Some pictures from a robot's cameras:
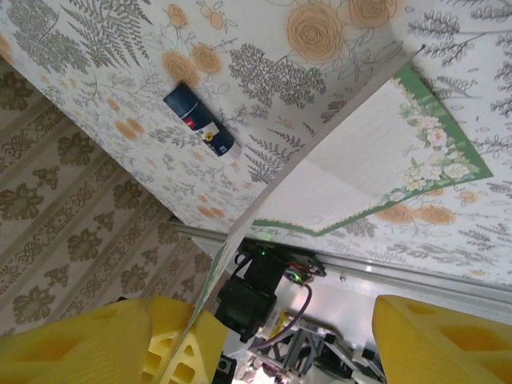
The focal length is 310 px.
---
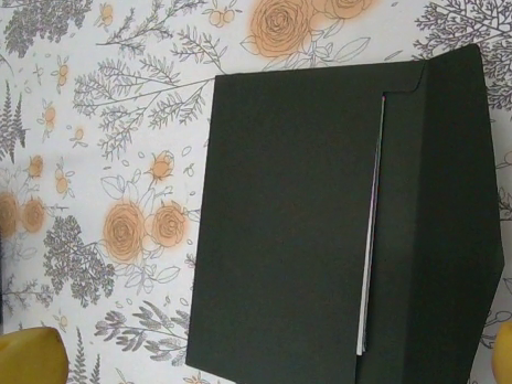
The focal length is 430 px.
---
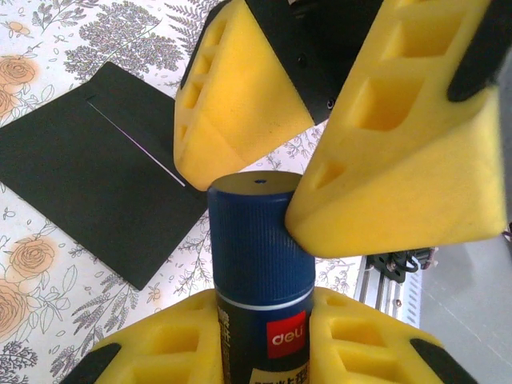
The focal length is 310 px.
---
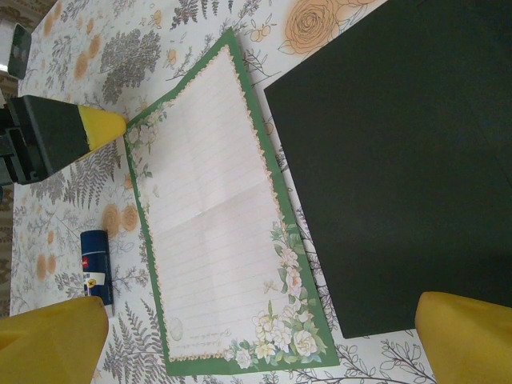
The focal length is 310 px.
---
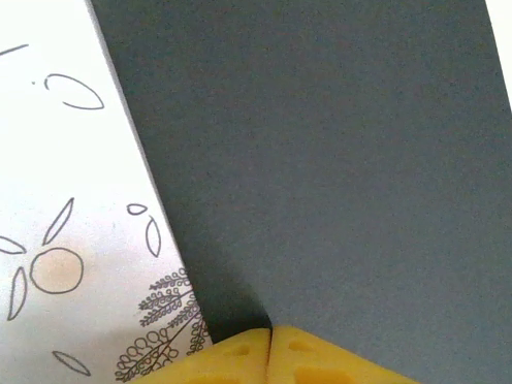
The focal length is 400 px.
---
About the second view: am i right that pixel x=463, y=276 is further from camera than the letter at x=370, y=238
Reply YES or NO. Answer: NO.
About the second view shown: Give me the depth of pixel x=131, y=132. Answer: I'd estimate 11.9 inches.
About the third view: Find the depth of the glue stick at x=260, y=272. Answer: Its depth is about 2.6 inches.
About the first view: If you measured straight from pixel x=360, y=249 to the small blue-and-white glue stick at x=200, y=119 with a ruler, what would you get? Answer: Roughly 10.4 inches.
